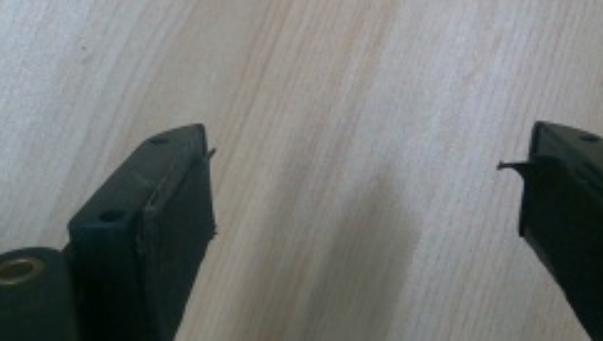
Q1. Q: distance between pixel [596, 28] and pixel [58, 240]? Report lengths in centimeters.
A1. 15.7 cm

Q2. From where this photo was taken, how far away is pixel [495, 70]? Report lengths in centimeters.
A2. 14.7 cm

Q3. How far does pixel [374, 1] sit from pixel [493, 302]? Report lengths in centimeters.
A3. 8.8 cm

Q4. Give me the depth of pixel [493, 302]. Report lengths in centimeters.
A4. 14.1 cm

